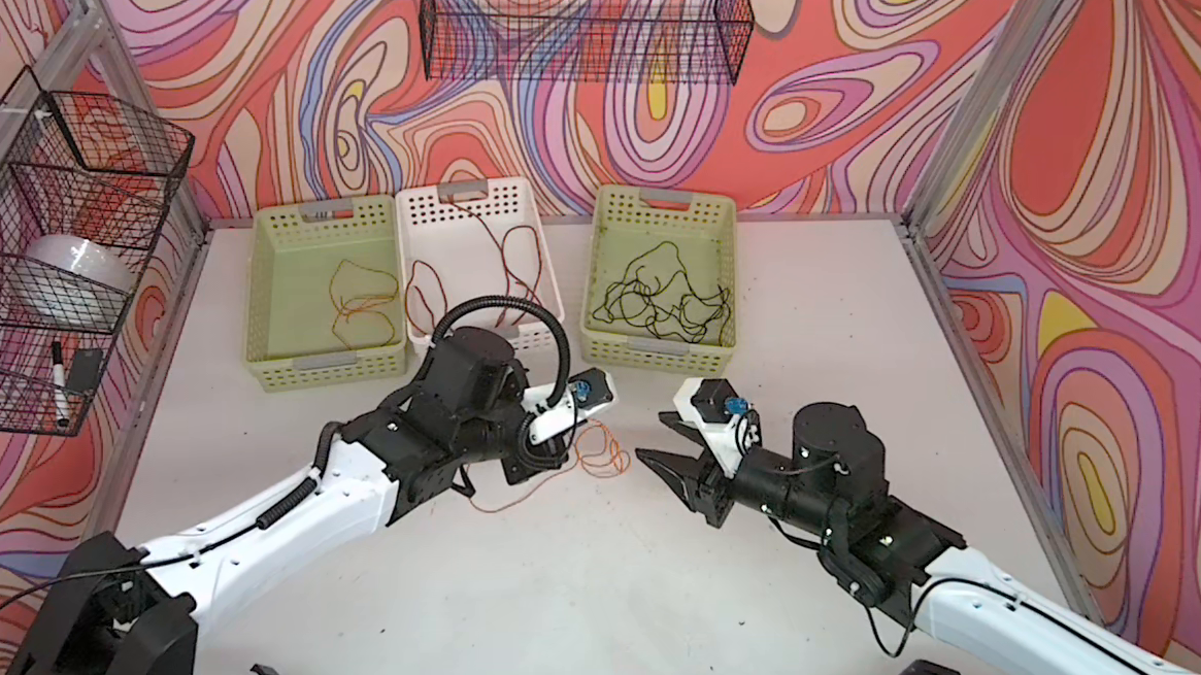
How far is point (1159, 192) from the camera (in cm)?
80.2
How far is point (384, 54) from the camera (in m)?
1.056
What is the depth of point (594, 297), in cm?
113.1
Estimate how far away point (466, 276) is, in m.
1.168
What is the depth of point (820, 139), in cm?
118.4
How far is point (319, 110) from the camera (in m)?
1.125
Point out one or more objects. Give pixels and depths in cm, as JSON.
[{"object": "orange cable", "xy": [366, 311], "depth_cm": 109.7}]
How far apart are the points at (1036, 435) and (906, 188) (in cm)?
44.6
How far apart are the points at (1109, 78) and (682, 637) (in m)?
0.804
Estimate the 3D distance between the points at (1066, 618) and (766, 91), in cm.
80.1
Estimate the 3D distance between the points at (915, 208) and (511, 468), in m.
0.909
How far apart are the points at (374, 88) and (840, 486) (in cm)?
81.5
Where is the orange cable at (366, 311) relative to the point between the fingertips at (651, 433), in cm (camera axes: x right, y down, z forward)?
-36.1, -11.9, 31.5
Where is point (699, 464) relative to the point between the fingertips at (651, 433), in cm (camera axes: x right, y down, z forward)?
3.1, 1.4, -8.2
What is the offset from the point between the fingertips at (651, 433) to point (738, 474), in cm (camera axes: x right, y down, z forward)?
6.6, 2.2, -8.7
